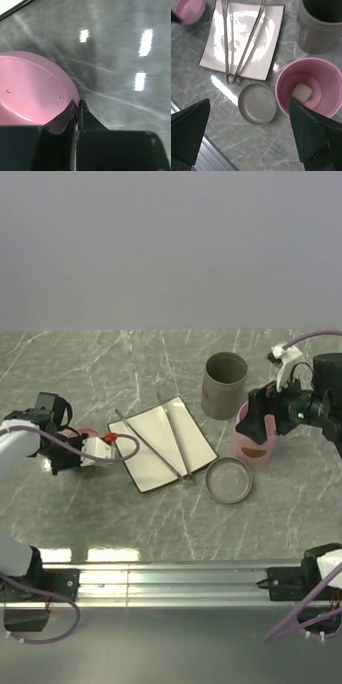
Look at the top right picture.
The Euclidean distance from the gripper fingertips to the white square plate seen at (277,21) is 12 in.
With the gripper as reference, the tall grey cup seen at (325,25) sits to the right.
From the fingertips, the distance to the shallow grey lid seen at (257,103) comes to 10 in.
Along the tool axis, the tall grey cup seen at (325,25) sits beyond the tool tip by 5 in.
